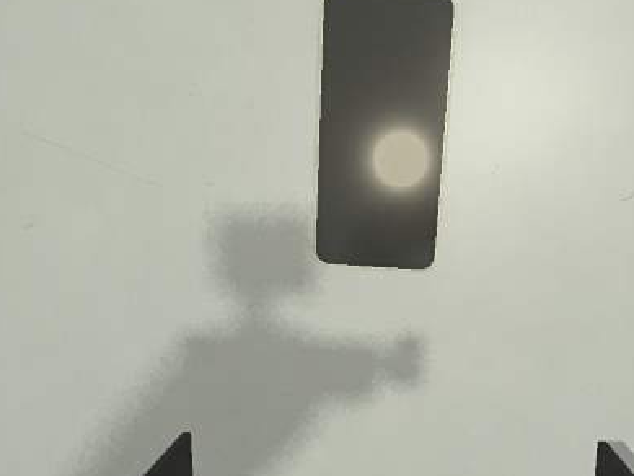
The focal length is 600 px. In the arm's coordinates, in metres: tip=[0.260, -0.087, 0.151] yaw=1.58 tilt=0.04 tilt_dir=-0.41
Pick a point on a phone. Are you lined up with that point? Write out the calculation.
Phone: pixel (382, 126)
Going straight down, the gripper lands at: (401, 286)
Gap right in the image ≈ -0.012 m
Gap up in the image ≈ 0.086 m
Image right, in the arm's axes = (cos(yaw), sin(yaw)) = (cos(1.58), sin(1.58)) = (-0.009, 1.000)
Image up, in the arm's axes = (-sin(yaw), cos(yaw)) = (-1.000, -0.009)
Move = gap right × image right + gap up × image up = -0.012 × (-0.009, 1.000) + 0.086 × (-1.000, -0.009) = (-0.086, -0.013) m
Goal = tip + move = (0.260, -0.087) + (-0.086, -0.013) = (0.174, -0.100) m
Length of the move = √((-0.086)² + (-0.013)²) = 0.087 m
Lined up (within 0.02 m)? 0.087 ≥ 0.02, so no
